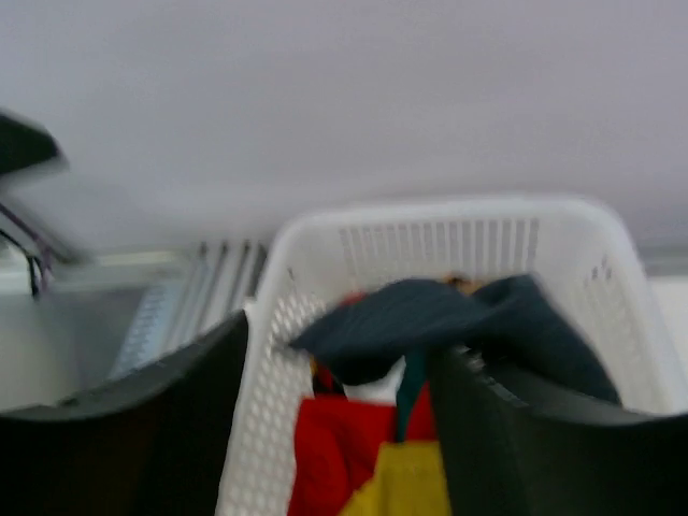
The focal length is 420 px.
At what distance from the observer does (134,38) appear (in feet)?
1.089

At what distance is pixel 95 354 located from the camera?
0.465 m

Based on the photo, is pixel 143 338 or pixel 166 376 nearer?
pixel 166 376

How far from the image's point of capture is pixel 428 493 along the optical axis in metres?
0.228

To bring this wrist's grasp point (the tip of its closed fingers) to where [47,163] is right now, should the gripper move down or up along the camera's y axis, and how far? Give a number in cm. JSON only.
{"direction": "up", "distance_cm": 5.6}

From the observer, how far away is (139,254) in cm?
54.6

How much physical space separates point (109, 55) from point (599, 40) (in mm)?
380

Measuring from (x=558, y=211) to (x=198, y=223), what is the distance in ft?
1.263

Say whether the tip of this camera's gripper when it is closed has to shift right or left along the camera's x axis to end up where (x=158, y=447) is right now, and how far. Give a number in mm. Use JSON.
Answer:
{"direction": "left", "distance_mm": 31}

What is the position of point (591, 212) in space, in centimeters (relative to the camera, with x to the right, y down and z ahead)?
(18.1, -3.6, 30.5)

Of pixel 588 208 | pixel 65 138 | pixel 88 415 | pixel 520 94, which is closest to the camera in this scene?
pixel 88 415

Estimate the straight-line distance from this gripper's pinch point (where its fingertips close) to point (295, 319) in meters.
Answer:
0.203

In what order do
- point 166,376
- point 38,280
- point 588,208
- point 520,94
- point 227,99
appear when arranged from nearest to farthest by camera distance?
point 166,376 < point 588,208 < point 520,94 < point 227,99 < point 38,280

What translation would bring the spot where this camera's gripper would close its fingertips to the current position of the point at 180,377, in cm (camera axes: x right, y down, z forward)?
(-3.1, 0.4, -6.1)

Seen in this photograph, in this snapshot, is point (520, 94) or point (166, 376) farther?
point (520, 94)

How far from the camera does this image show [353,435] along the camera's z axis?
0.960ft

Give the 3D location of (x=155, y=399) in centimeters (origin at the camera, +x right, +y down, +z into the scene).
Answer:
(-3.5, 2.5, 7.7)

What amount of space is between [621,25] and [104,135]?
0.447 metres

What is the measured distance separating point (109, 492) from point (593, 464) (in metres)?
0.068

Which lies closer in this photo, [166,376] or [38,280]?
[166,376]

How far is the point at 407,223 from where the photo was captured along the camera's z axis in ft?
1.151

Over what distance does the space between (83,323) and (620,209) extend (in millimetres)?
603

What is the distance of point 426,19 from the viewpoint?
297 mm

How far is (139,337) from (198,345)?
0.404 metres

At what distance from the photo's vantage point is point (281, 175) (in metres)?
0.430

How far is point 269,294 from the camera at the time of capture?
0.327m

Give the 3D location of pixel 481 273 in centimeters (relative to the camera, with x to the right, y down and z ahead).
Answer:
(12.0, 1.1, 36.8)
